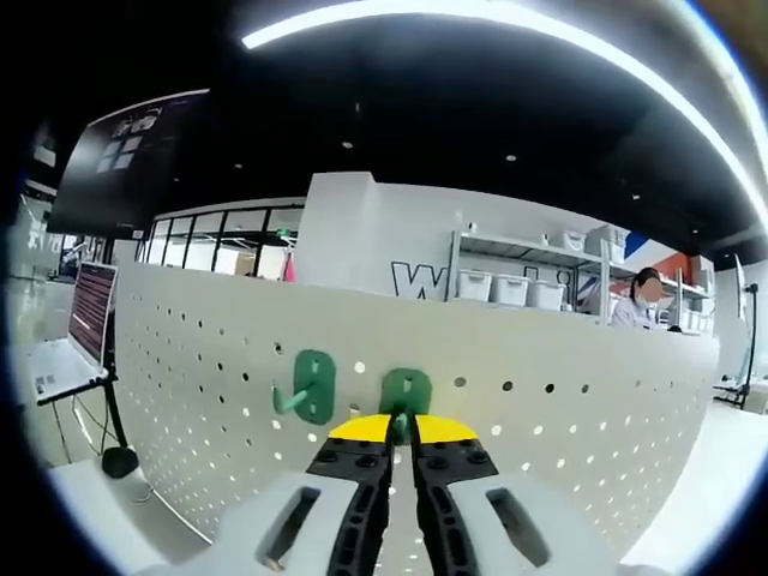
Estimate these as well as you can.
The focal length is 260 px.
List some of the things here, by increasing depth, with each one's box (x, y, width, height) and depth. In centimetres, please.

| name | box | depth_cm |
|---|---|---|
| white storage bin | [528, 281, 37, 30] | 195.6 |
| white storage bin | [491, 275, 38, 31] | 197.2 |
| white storage bin | [458, 270, 35, 31] | 197.4 |
| white storage bin | [556, 230, 30, 22] | 205.1 |
| grey metal shelf | [460, 233, 141, 36] | 217.6 |

